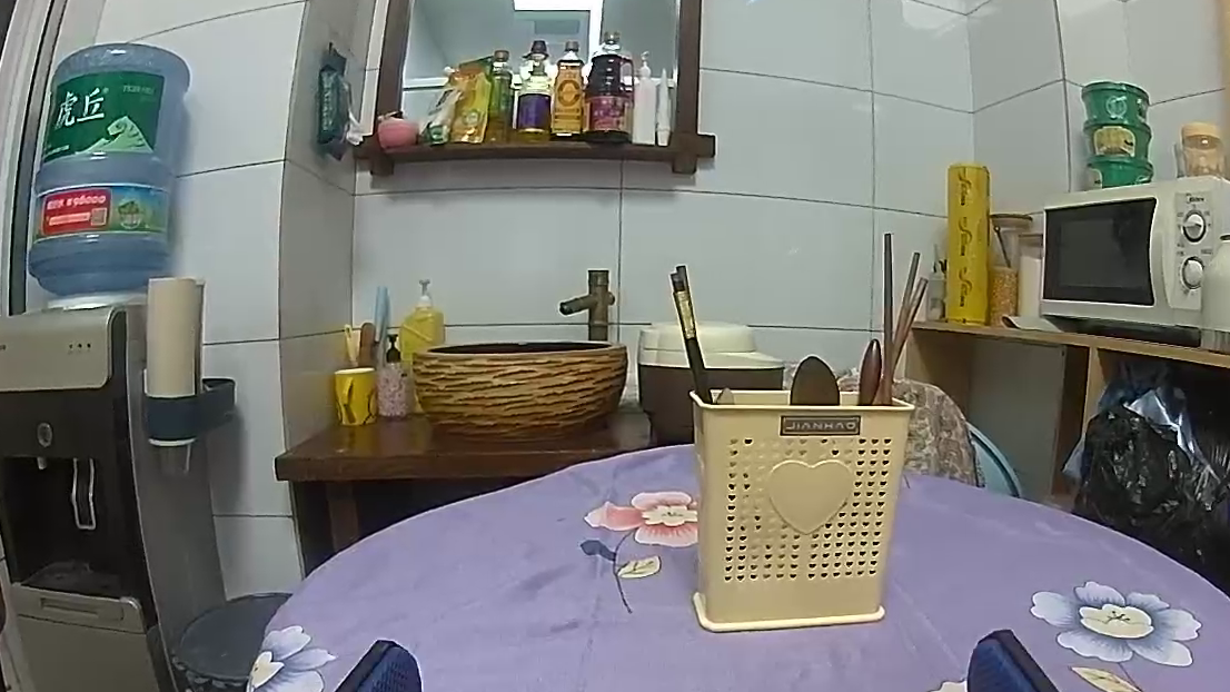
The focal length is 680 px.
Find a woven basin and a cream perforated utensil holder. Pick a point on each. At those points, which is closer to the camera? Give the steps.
Woven basin: pixel (522, 386), depth ≈ 101.4 cm
Cream perforated utensil holder: pixel (796, 508), depth ≈ 43.4 cm
Compare the depths: 43.4 < 101.4
Answer: cream perforated utensil holder
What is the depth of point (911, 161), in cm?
150.2
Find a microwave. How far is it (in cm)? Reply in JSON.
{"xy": [1133, 253], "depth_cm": 94.4}
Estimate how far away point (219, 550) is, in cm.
98.0
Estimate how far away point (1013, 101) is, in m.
1.333
